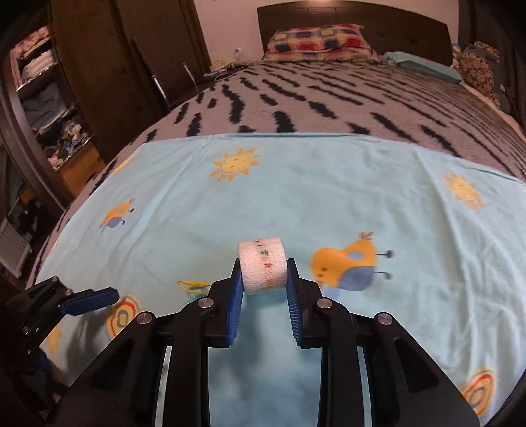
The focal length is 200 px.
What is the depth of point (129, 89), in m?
0.842
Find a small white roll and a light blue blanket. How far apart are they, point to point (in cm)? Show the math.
Small white roll: at (262, 258), depth ≈ 11.5 cm
Light blue blanket: at (170, 217), depth ≈ 20.2 cm
Offset across the image ≈ 10.1 cm
Depth offset = 20.2 - 11.5 = 8.7 cm
Straight-line distance = √(offset across the image² + depth offset²) = √(10.1² + 8.7²) = 13.3 cm
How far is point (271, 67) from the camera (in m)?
0.840
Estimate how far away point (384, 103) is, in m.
0.318
